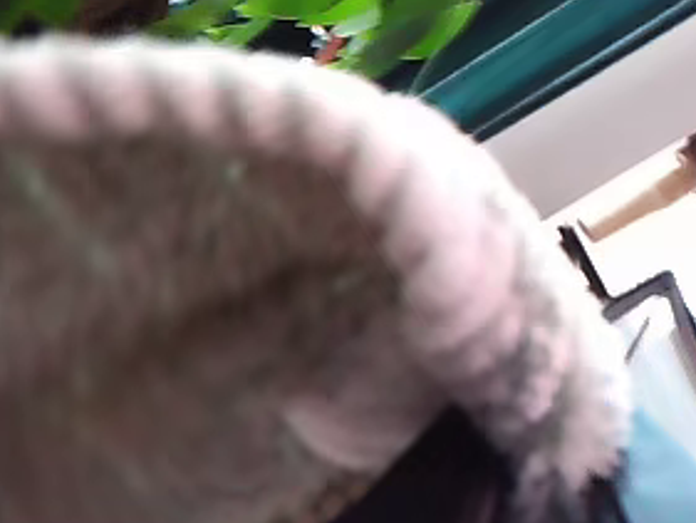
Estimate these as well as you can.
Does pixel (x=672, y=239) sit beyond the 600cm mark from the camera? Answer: No
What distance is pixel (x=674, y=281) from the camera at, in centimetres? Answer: Somewhere near 139.6cm.
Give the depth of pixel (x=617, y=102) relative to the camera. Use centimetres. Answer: Close to 196.0cm.
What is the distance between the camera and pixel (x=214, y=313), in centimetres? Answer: The depth is 13.1cm.
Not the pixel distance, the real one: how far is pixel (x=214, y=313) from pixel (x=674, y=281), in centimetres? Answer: About 133.6cm, straight-line.
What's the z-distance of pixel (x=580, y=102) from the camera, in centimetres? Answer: Roughly 196.8cm.
